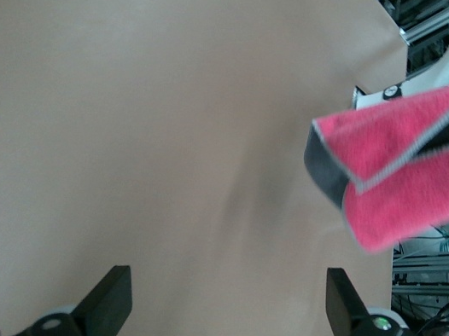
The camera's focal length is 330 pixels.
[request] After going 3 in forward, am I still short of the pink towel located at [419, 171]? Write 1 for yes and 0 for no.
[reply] 1
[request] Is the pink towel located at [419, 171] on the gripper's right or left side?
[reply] right
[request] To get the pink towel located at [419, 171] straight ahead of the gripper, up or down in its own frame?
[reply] up
